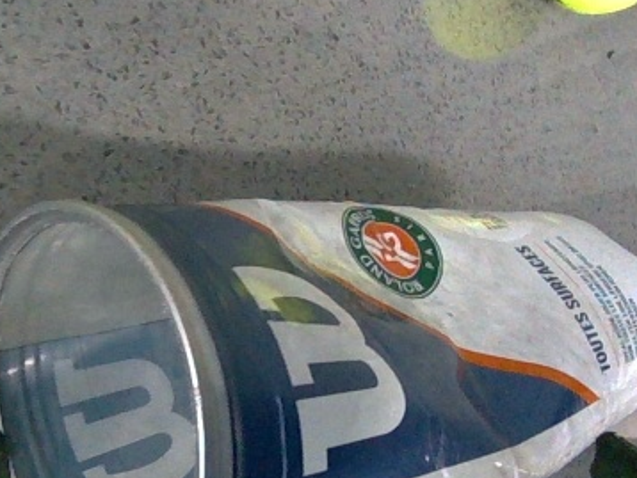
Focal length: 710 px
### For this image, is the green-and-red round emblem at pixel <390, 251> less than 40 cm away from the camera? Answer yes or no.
yes

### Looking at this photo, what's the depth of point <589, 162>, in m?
roughly 0.409 m

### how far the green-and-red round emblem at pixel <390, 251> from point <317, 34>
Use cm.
roughly 9.9 cm

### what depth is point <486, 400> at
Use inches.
roughly 6.2 in

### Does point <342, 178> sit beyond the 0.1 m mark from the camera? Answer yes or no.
yes

